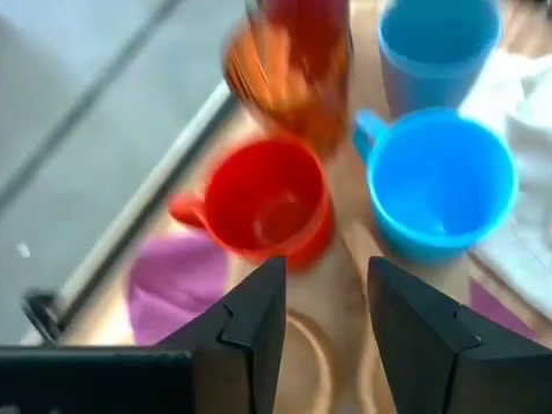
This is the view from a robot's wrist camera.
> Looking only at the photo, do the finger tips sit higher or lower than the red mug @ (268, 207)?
In the photo, the finger tips appear lower than the red mug @ (268, 207).
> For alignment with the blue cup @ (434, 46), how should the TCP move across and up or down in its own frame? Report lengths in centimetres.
It's 9 cm right and 8 cm up in the gripper's frame.
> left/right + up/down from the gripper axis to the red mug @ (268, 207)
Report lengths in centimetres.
Aligning the claw with the red mug @ (268, 207) in the gripper frame takes 4 cm left and 5 cm down.
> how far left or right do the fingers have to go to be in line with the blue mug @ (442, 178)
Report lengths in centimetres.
Probably 9 cm right.
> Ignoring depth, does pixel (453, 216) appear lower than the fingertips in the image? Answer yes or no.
No.
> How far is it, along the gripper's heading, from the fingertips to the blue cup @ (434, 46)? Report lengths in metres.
The blue cup @ (434, 46): 0.21 m.
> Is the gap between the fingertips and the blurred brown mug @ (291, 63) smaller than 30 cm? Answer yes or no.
Yes
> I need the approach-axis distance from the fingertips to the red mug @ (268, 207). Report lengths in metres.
I'd say 0.19 m.
